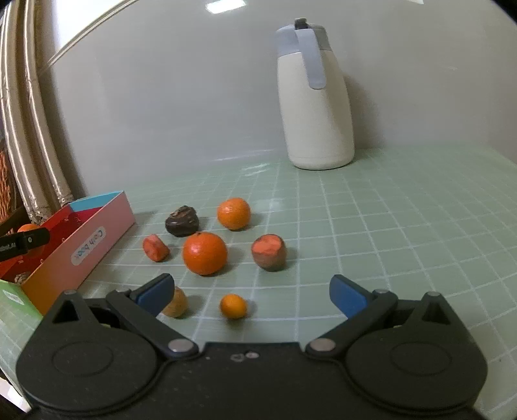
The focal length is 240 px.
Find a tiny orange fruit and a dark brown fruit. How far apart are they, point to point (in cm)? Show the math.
Tiny orange fruit: at (234, 213), depth ~ 26.5 cm
Dark brown fruit: at (182, 223), depth ~ 28.6 cm
Gap across the image ~ 6.7 cm
Depth gap = 28.6 - 26.5 = 2.1 cm
Straight-line distance = sqrt(gap across the image**2 + depth gap**2) = sqrt(6.7**2 + 2.1**2) = 7.0 cm
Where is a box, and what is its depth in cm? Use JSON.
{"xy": [89, 225], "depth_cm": 26.3}
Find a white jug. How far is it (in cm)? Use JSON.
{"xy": [315, 104], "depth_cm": 33.9}
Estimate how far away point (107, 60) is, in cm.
47.3
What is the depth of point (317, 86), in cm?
28.8
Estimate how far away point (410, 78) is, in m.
0.373
